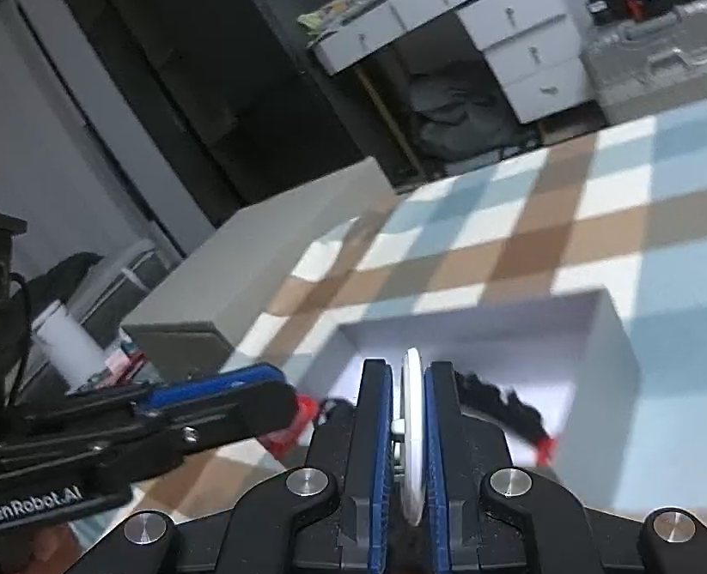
How far from the camera would you say the thin round white disc at x=412, y=442 is? ~10.5 centimetres.
Is the spot at x=459, y=14 nearer than 300 centimetres to the camera or not? Yep.
How far away from the viewer does the spot at x=208, y=347 sit? ~64.3 centimetres.
Is the spot at x=88, y=414 more remote from the camera than the spot at x=554, y=93? Nope.
For this image, determine the depth of the spot at x=395, y=236. ~60.0 centimetres.
